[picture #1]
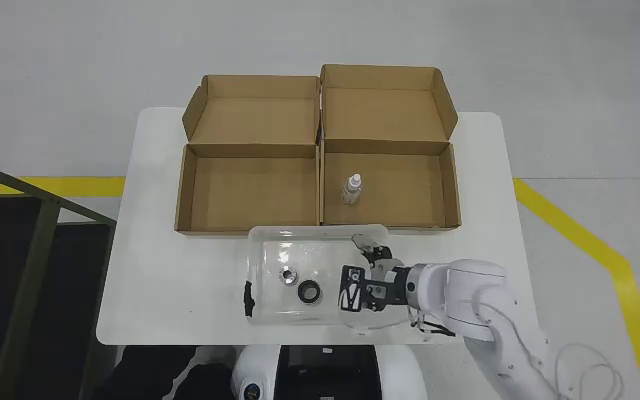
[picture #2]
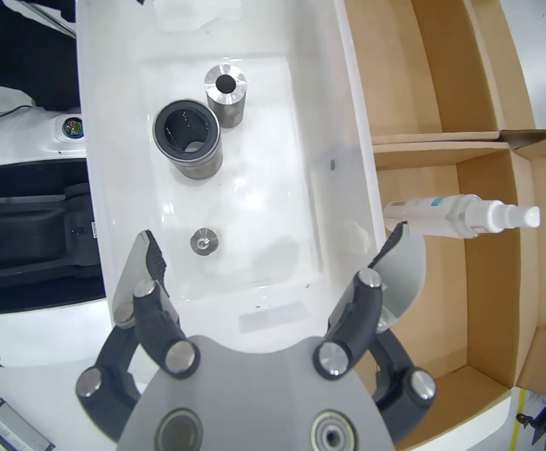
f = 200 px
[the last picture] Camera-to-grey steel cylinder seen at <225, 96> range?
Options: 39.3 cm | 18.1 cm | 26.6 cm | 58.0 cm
18.1 cm
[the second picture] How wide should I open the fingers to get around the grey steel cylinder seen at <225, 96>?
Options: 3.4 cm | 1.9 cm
3.4 cm
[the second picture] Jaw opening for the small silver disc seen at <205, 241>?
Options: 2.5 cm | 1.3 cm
2.5 cm
